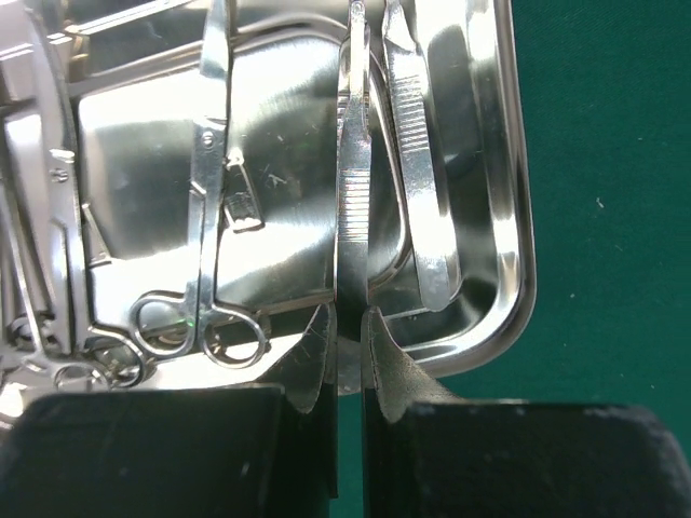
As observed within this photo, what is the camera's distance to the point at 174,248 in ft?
0.503

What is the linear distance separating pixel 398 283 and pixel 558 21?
0.313 ft

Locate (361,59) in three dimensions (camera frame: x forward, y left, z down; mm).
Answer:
(118, -2, -58)

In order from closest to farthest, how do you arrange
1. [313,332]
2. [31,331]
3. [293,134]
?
[313,332], [293,134], [31,331]

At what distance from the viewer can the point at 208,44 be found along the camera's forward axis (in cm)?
12.7

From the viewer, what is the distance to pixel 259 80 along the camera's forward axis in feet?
0.429

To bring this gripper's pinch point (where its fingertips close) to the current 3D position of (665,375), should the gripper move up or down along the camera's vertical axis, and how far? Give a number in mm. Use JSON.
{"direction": "down", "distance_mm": 26}

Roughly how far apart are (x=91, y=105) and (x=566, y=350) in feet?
0.627

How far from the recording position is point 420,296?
157mm

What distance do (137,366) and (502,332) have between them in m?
0.147

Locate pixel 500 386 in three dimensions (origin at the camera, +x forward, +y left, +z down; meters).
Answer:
(0.174, -0.060, 0.050)

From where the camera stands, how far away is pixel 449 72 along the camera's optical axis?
0.128 metres

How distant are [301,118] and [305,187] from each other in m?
0.022

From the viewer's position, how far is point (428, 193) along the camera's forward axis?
0.467 feet

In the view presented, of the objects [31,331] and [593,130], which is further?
[31,331]

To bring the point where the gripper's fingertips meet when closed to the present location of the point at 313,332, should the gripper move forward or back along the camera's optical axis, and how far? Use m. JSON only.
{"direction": "back", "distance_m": 0.034}

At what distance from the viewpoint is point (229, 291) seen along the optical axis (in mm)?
160

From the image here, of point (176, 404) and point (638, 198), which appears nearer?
point (176, 404)

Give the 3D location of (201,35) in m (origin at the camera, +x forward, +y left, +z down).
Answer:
(0.126, 0.046, -0.069)

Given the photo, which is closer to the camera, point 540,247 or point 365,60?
point 365,60

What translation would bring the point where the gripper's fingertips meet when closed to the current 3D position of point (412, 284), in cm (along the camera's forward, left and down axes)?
(0.6, -2.3, -1.1)

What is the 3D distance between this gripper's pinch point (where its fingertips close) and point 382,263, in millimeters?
22

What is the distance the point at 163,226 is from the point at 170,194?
12 mm

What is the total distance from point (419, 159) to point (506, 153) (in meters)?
0.028

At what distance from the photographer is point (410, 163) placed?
139 mm

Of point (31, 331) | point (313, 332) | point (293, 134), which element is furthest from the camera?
point (31, 331)

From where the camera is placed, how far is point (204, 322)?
0.542 ft
